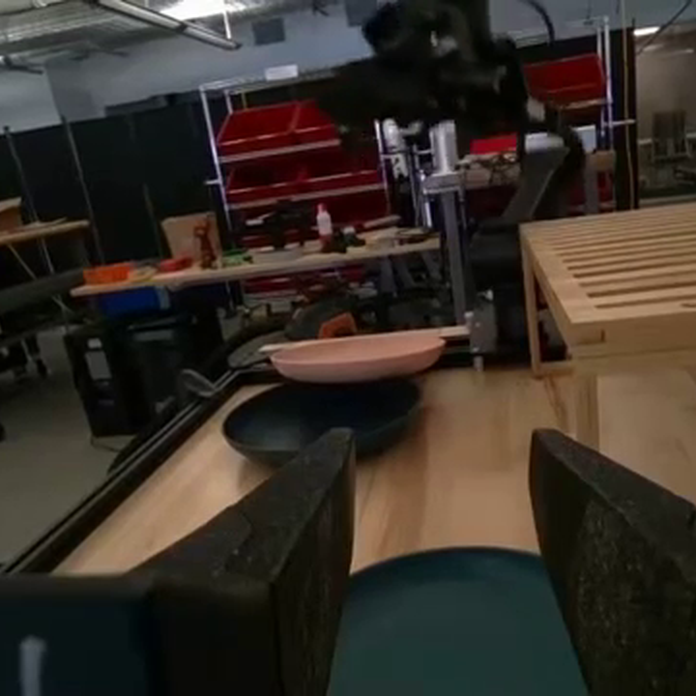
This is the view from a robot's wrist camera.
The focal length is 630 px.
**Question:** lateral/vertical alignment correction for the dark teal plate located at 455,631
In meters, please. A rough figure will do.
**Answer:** 0.02 m right; 0.20 m down

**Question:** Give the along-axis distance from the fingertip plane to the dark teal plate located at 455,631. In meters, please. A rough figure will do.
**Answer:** 0.17 m

